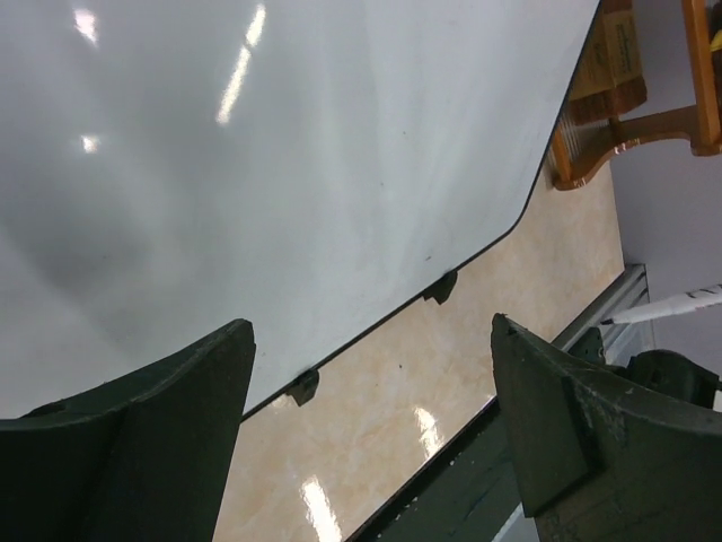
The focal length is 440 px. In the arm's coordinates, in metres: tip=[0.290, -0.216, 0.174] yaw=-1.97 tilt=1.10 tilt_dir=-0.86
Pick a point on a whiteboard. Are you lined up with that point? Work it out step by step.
Whiteboard: pixel (279, 164)
Going straight down, the gripper lands at: (202, 314)
Offset right in the image: about -0.011 m (as if seen from straight overhead; perspective puts the point's pixel right of the landing spot)
Offset up in the image: about 0.065 m
Image right, in the arm's axes = (cos(yaw), sin(yaw)) = (cos(-1.97), sin(-1.97)) = (-0.389, -0.921)
Image up, in the arm's axes = (-sin(yaw), cos(yaw)) = (0.921, -0.389)
Move = offset right * image right + offset up * image up = -0.011 * (-0.389, -0.921) + 0.065 * (0.921, -0.389) = (0.064, -0.015) m
Goal = tip + move = (0.290, -0.216) + (0.064, -0.015) = (0.354, -0.231) m
Length of the move = sqrt(0.064^2 + (-0.015)^2) = 0.066 m
Lined up (within 0.02 m)? 0.066 >= 0.02, so no
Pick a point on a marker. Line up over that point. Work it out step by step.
Marker: pixel (683, 304)
Going straight down, the gripper lands at: (202, 314)
Offset right in the image: about 0.183 m
Offset up in the image: about 0.006 m
Image right, in the arm's axes = (cos(yaw), sin(yaw)) = (cos(-1.97), sin(-1.97)) = (-0.389, -0.921)
Image up, in the arm's axes = (-sin(yaw), cos(yaw)) = (0.921, -0.389)
Move = offset right * image right + offset up * image up = 0.183 * (-0.389, -0.921) + 0.006 * (0.921, -0.389) = (-0.066, -0.171) m
Goal = tip + move = (0.290, -0.216) + (-0.066, -0.171) = (0.224, -0.387) m
Length of the move = sqrt((-0.066)^2 + (-0.171)^2) = 0.183 m
Lined up before moving (within 0.02 m)? 0.183 >= 0.02, so no
